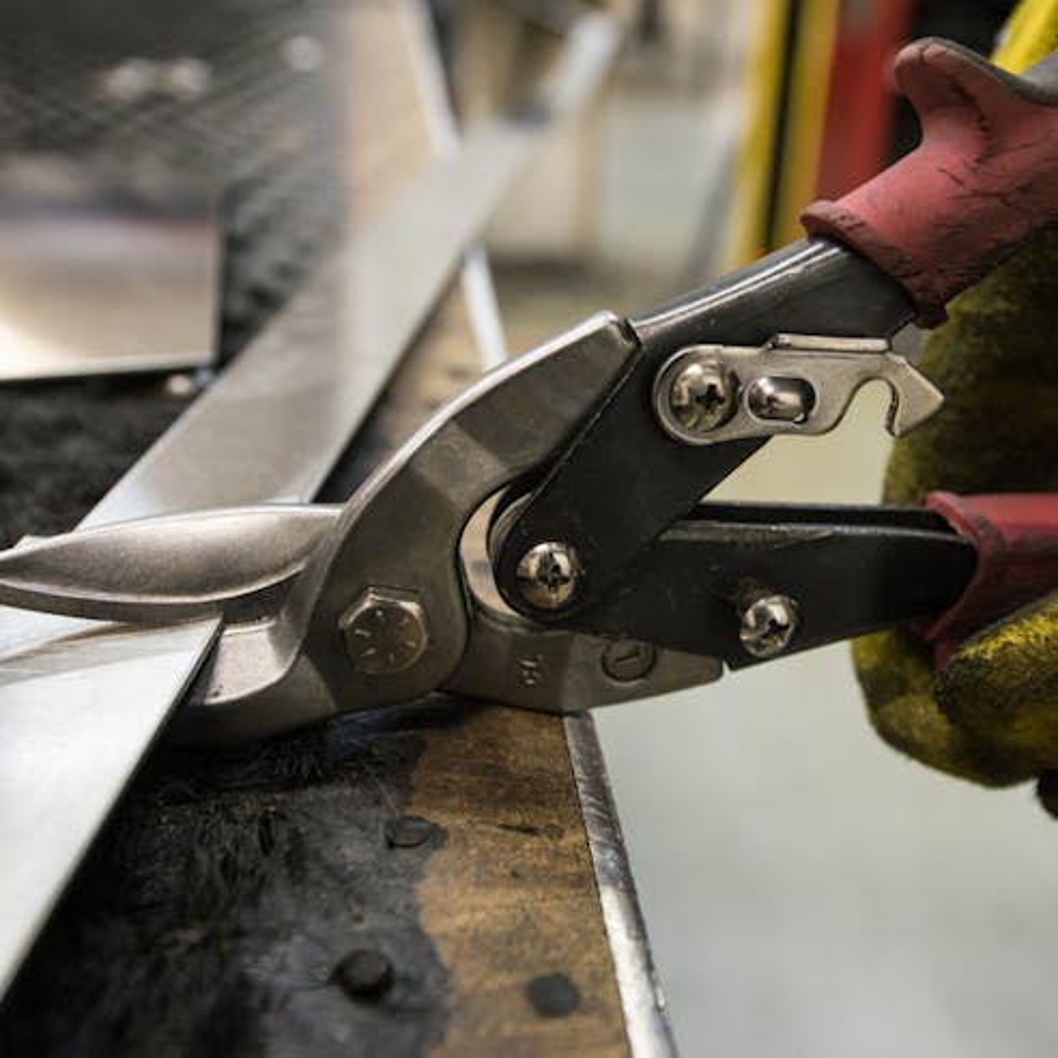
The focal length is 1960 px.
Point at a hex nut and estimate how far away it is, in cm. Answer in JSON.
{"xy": [383, 631], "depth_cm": 26.8}
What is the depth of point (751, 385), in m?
0.27
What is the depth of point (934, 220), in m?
0.26
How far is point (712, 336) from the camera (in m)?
0.26
